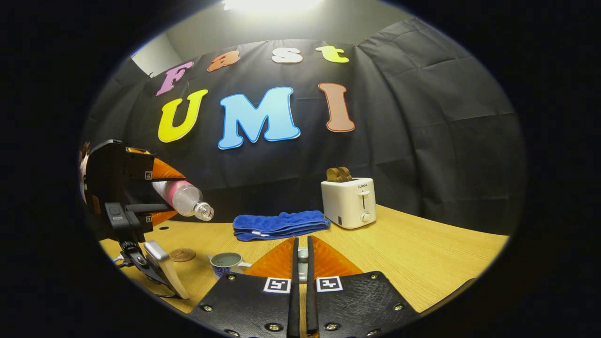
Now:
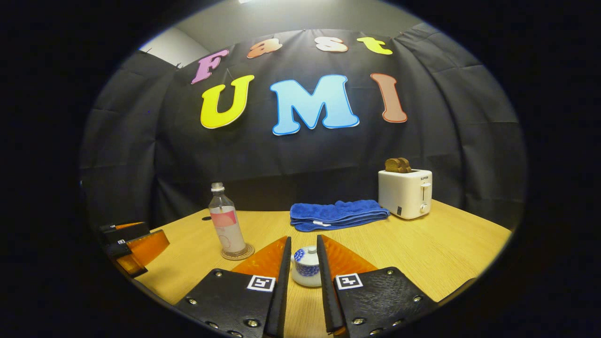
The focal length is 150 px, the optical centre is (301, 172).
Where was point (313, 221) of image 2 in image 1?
[252, 232]
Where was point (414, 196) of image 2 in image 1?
[353, 205]
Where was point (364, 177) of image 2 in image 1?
[308, 188]
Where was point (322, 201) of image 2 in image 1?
[267, 212]
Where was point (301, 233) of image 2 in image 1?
[241, 242]
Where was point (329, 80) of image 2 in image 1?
[275, 93]
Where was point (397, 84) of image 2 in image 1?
[347, 93]
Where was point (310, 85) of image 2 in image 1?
[256, 99]
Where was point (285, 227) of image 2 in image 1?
[229, 237]
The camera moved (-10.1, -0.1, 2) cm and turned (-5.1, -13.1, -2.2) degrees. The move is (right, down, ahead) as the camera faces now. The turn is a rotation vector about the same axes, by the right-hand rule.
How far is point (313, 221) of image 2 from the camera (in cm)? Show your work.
Match in image 1: (252, 232)
Lens distortion: too large to triangulate
Depth by eye ≈ 46.1 cm
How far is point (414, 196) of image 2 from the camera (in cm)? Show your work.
Match in image 1: (353, 205)
Lens distortion: too large to triangulate
Depth by eye ≈ 35.3 cm
